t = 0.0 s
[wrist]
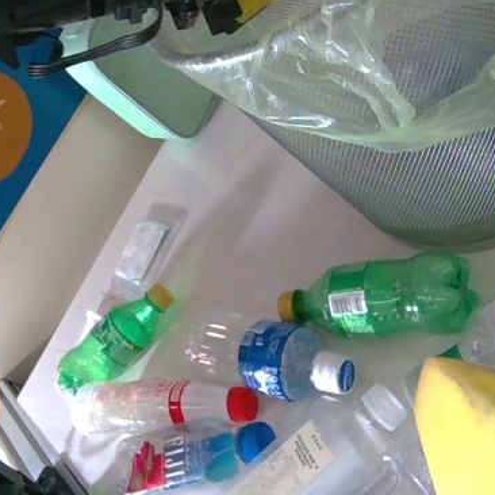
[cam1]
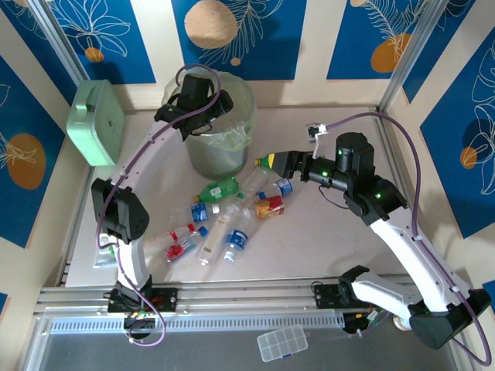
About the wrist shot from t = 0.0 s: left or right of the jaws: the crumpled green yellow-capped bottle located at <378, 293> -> right
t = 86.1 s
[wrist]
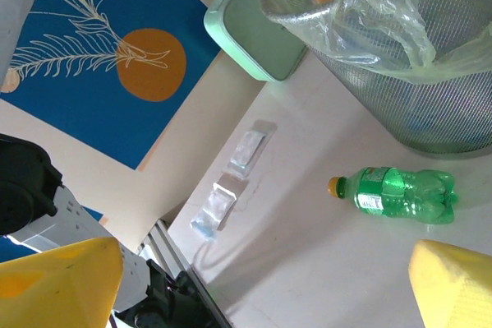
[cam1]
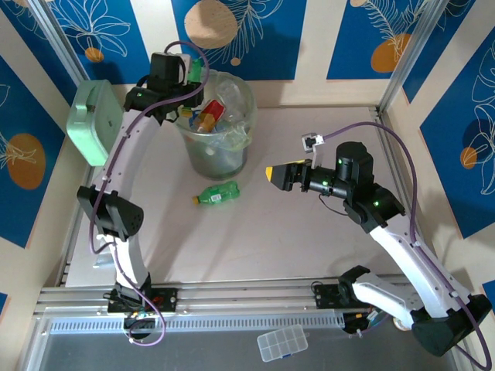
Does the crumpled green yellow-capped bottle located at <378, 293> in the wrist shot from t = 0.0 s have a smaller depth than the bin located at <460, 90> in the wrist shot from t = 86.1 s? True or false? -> false
